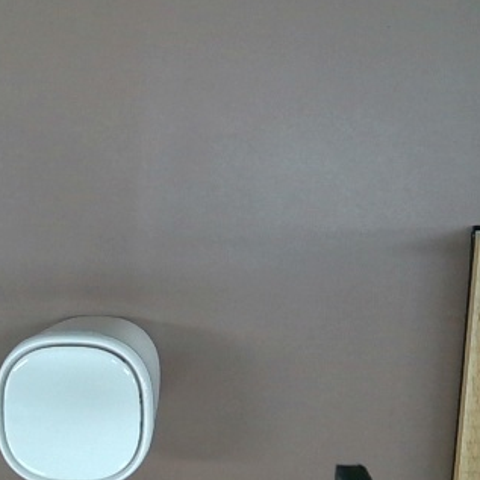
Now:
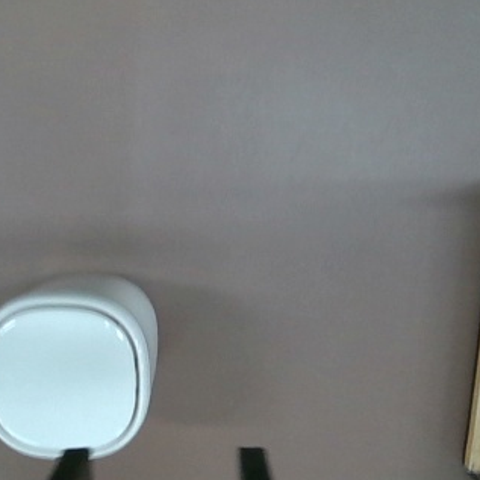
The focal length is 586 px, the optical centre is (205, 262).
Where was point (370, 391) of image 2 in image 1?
[360, 428]
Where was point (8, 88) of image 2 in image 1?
[24, 145]
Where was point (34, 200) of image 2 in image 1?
[45, 247]
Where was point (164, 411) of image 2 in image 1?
[165, 447]
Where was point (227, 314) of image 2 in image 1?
[225, 354]
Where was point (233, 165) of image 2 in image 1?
[231, 216]
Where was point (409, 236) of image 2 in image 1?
[394, 282]
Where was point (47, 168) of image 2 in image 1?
[59, 218]
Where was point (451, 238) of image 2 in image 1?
[433, 283]
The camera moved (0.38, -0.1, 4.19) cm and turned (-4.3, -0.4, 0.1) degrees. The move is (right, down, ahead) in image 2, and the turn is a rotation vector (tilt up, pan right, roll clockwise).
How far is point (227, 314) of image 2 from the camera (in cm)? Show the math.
In image 1: (225, 354)
Lens distortion: small
With the camera's turn undone = (225, 354) rotated by (4.3, 0.4, -0.1) degrees = (229, 309)
Shift in y = 309 - 314 = -5 px, too small to triangulate
Estimated depth ≈ 57.7 cm
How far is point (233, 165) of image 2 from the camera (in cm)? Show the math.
In image 1: (231, 216)
Lens distortion: small
With the camera's turn undone = (231, 216) rotated by (4.3, 0.4, -0.1) degrees = (235, 171)
Shift in y = 171 - 165 = 6 px, too small to triangulate
Estimated depth ≈ 55.2 cm
